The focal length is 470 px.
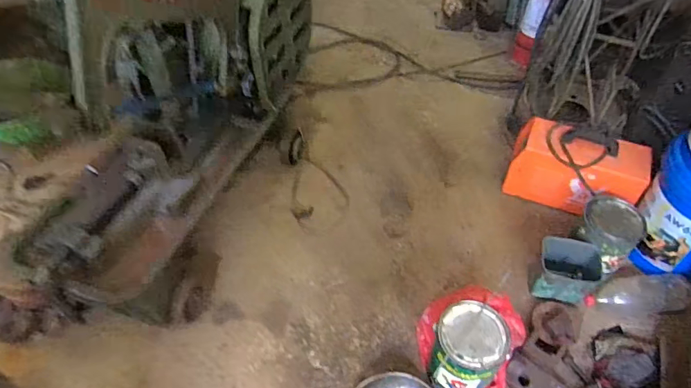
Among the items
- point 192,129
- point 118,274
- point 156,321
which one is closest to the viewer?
point 118,274

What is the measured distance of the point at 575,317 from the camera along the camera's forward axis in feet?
4.019

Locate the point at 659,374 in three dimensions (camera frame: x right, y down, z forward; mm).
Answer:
(788, 454, 1077)

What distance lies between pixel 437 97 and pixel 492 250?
3.223 feet

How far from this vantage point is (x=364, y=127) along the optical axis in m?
1.957

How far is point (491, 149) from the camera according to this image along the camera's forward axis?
1.758 m

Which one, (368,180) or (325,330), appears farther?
(368,180)

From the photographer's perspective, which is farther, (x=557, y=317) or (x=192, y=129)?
(x=192, y=129)

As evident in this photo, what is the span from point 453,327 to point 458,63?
1574 mm

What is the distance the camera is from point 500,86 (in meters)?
2.072

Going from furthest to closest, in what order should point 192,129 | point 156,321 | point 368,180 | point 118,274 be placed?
point 368,180 → point 192,129 → point 156,321 → point 118,274

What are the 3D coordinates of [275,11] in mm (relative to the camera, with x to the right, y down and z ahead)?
(-186, -508, 1370)

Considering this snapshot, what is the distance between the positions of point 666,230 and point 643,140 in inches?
16.59

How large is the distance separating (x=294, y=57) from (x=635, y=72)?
1335 millimetres

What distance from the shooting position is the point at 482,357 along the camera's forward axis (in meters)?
0.985

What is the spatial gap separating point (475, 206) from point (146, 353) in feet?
3.503

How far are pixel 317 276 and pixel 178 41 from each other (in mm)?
728

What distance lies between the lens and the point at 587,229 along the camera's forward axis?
127.9 cm

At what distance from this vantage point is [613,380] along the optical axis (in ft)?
3.660

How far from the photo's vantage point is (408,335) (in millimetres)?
1259

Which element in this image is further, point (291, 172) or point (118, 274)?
point (291, 172)

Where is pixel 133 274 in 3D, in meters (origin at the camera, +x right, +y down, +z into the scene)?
(-0.451, 0.177, 1.085)

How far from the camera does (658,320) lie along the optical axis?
1.263m
